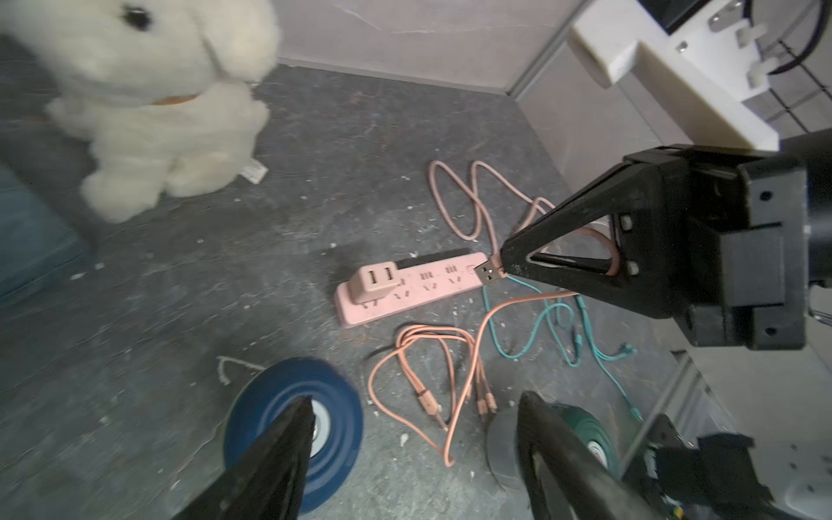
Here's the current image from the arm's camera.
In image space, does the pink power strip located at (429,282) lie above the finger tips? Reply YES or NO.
YES

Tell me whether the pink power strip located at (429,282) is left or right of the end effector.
right

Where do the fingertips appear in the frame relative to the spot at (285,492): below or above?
above

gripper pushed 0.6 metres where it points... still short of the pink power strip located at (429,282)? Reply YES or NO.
NO

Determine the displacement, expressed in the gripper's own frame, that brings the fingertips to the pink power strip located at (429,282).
0.018 metres to the right / 0.113 metres down / 0.247 metres forward

